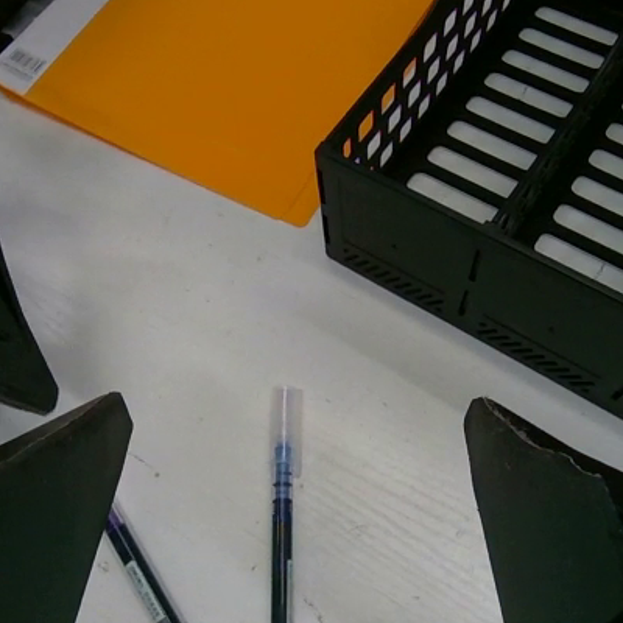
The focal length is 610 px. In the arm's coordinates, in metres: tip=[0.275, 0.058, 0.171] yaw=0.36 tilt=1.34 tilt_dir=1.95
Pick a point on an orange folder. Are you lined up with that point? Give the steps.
Orange folder: at (215, 69)
Going straight down, the gripper lands at: (326, 523)
Gap right in the image ~ -0.075 m
Gap up in the image ~ 0.292 m
Image right, in the arm's axes = (cos(yaw), sin(yaw)) = (cos(0.36), sin(0.36)) = (0.936, 0.352)
Image up, in the arm's axes = (-sin(yaw), cos(yaw)) = (-0.352, 0.936)
Move = gap right * image right + gap up * image up = -0.075 * (0.936, 0.352) + 0.292 * (-0.352, 0.936) = (-0.173, 0.247) m
Target = tip + move = (0.275, 0.058) + (-0.173, 0.247) = (0.102, 0.305) m
Distance to move = sqrt((-0.173)**2 + 0.247**2) = 0.302 m
Lined up (within 0.02 m)? 0.302 >= 0.02, so no
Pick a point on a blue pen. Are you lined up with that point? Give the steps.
Blue pen: at (287, 404)
Going straight down, the gripper lands at: (326, 523)
Gap right in the image ~ -0.021 m
Gap up in the image ~ 0.059 m
Image right, in the arm's axes = (cos(yaw), sin(yaw)) = (cos(0.36), sin(0.36)) = (0.936, 0.352)
Image up, in the arm's axes = (-sin(yaw), cos(yaw)) = (-0.352, 0.936)
Move = gap right * image right + gap up * image up = -0.021 * (0.936, 0.352) + 0.059 * (-0.352, 0.936) = (-0.040, 0.048) m
Target = tip + move = (0.275, 0.058) + (-0.040, 0.048) = (0.235, 0.106) m
Distance to move = sqrt((-0.040)**2 + 0.048**2) = 0.062 m
Lined up (within 0.02 m)? 0.062 >= 0.02, so no
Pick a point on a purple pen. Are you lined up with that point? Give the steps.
Purple pen: at (167, 619)
Going straight down, the gripper lands at: (326, 523)
Gap right in the image ~ -0.071 m
Gap up in the image ~ -0.043 m
Image right, in the arm's axes = (cos(yaw), sin(yaw)) = (cos(0.36), sin(0.36)) = (0.936, 0.352)
Image up, in the arm's axes = (-sin(yaw), cos(yaw)) = (-0.352, 0.936)
Move = gap right * image right + gap up * image up = -0.071 * (0.936, 0.352) + (-0.043) * (-0.352, 0.936) = (-0.051, -0.065) m
Target = tip + move = (0.275, 0.058) + (-0.051, -0.065) = (0.224, -0.007) m
Distance to move = sqrt((-0.051)**2 + (-0.065)**2) = 0.083 m
Lined up (within 0.02 m)? 0.083 >= 0.02, so no
